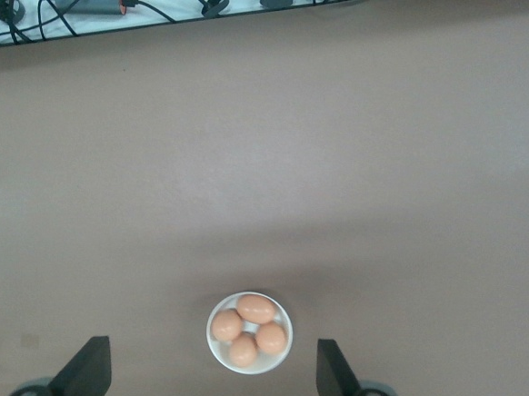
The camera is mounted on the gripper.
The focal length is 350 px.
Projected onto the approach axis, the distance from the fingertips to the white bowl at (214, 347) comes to 0.32m.
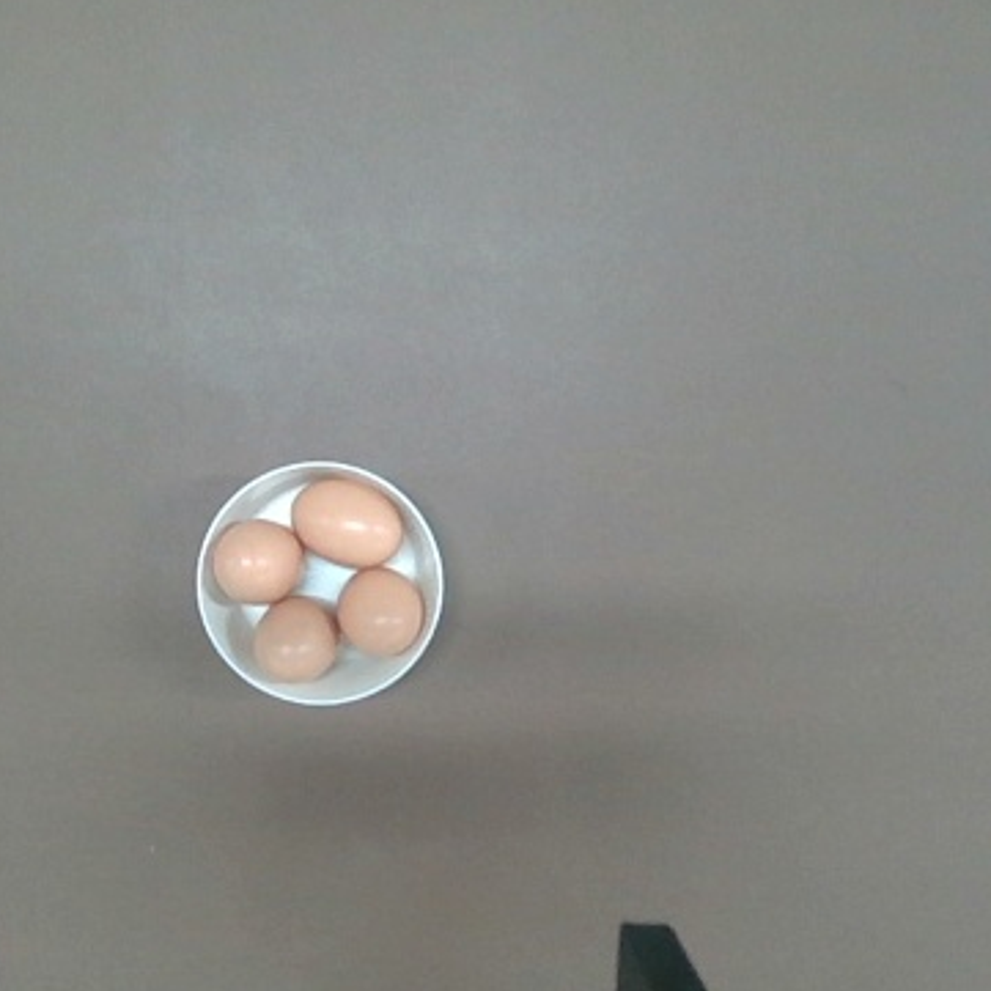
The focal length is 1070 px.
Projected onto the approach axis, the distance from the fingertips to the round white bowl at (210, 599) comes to 0.36m.
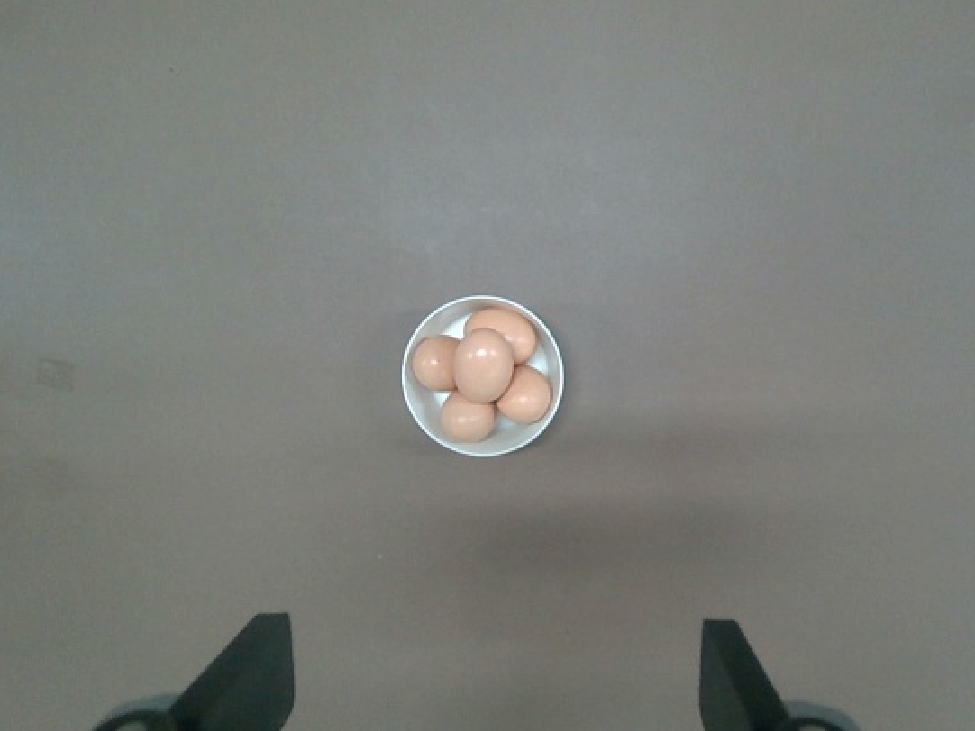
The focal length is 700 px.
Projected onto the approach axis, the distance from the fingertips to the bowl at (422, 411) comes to 0.36m.
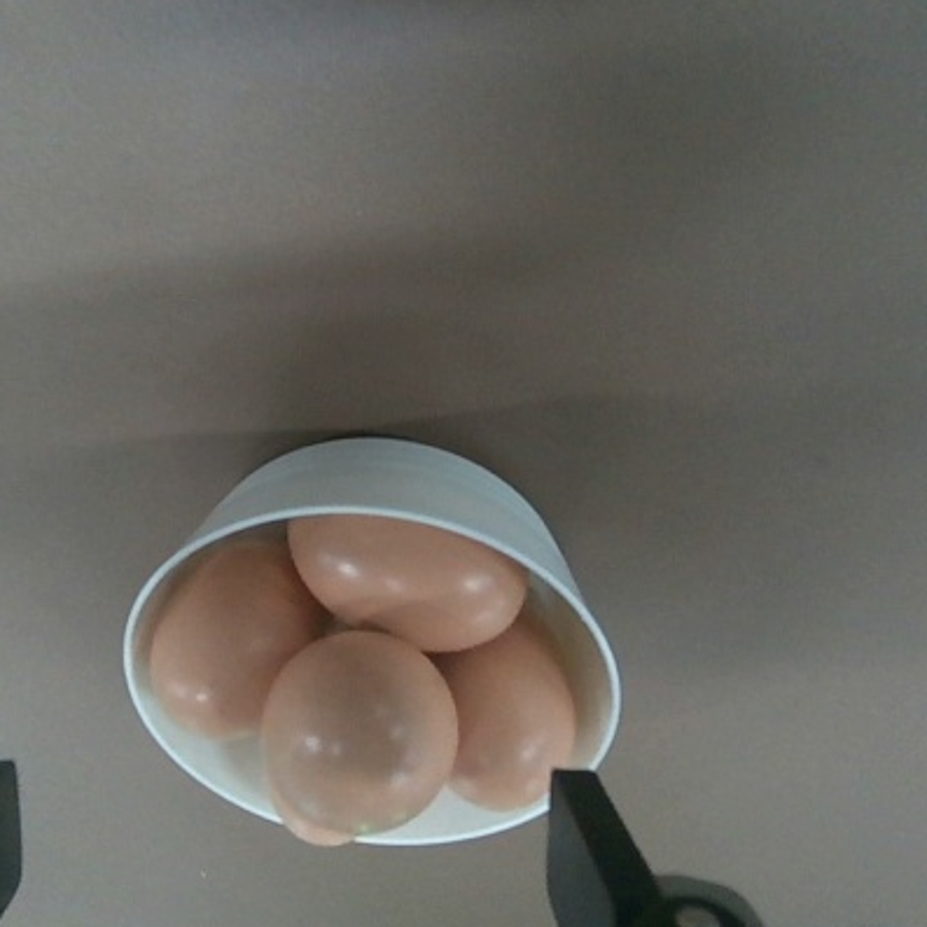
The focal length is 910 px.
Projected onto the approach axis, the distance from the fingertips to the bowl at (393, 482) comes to 0.04m.
